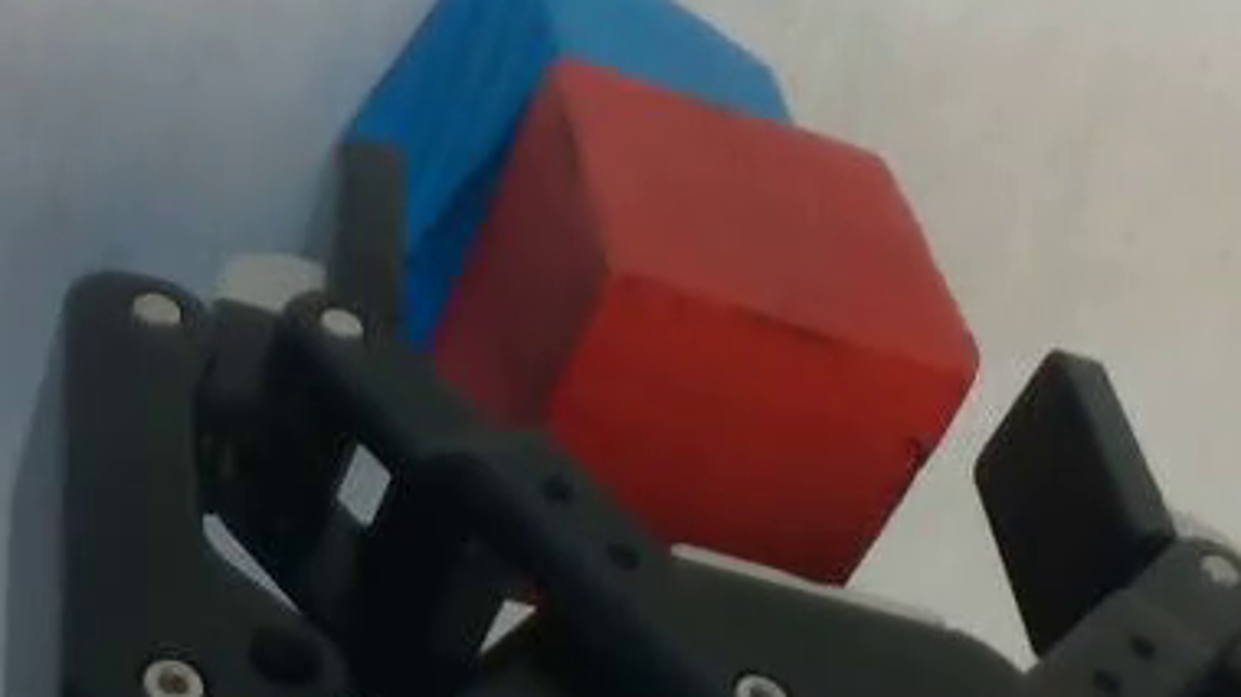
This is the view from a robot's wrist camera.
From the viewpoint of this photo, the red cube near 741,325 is 0.208 metres away.
